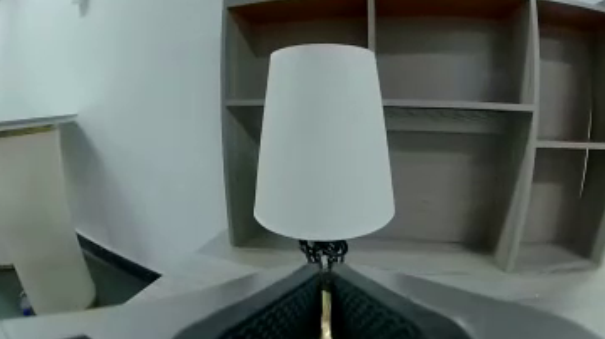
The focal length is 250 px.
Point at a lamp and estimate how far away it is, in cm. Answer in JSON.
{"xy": [325, 141], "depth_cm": 21.4}
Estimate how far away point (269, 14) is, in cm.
54.0
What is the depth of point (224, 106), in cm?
51.7
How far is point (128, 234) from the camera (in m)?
0.882
